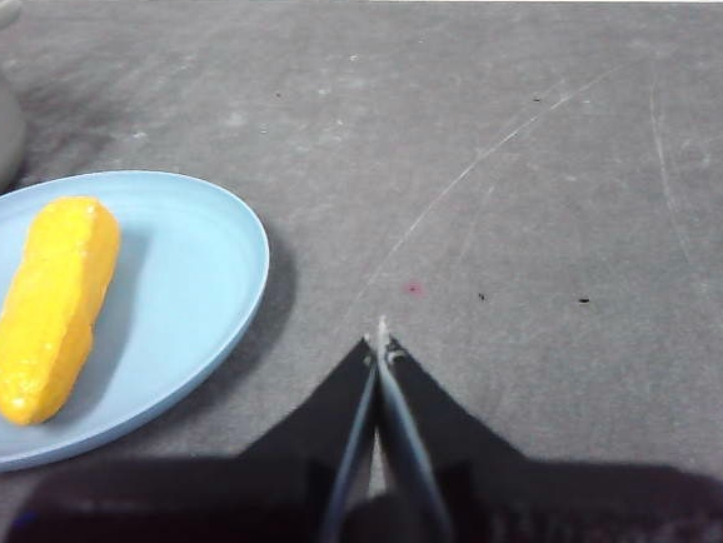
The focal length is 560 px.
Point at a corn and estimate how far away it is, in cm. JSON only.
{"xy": [51, 303], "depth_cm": 24.5}
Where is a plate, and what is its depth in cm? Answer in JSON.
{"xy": [208, 268], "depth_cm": 31.0}
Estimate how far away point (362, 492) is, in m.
0.110
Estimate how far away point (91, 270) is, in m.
0.271
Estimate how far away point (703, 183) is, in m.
0.370
